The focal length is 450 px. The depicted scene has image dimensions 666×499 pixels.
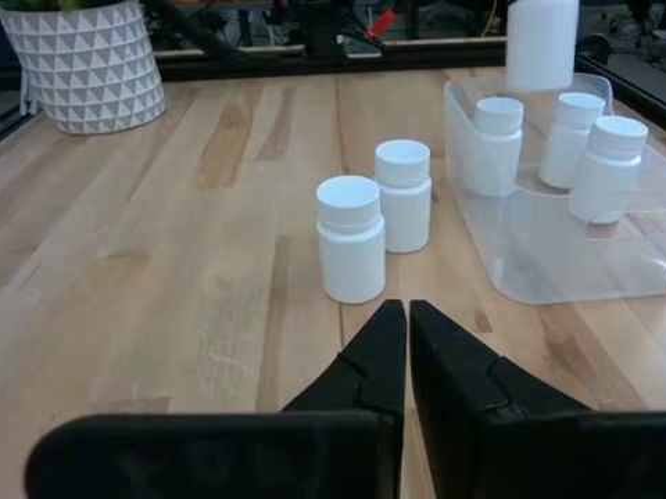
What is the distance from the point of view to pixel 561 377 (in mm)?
223

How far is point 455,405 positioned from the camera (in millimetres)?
66

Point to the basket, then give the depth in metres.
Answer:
[597, 264], 0.243 metres

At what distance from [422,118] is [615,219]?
34.0 cm

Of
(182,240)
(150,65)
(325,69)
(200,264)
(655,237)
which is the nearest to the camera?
(655,237)

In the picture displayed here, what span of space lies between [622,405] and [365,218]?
15.9 cm

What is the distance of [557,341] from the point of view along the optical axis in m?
0.242

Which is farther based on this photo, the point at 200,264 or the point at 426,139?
the point at 426,139

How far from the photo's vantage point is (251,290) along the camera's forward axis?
29.9 cm

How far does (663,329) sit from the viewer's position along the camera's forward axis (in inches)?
9.53

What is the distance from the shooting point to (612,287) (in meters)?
0.255

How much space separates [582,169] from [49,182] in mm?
466

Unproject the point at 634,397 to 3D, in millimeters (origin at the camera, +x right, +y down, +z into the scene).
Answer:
(149, 73, 210)

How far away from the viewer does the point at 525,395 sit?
0.060m

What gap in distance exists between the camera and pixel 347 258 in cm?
26.1

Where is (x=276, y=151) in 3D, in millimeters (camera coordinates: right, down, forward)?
(-57, -101, 471)

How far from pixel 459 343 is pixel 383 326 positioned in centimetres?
1.6

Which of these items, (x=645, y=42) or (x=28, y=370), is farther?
(x=645, y=42)
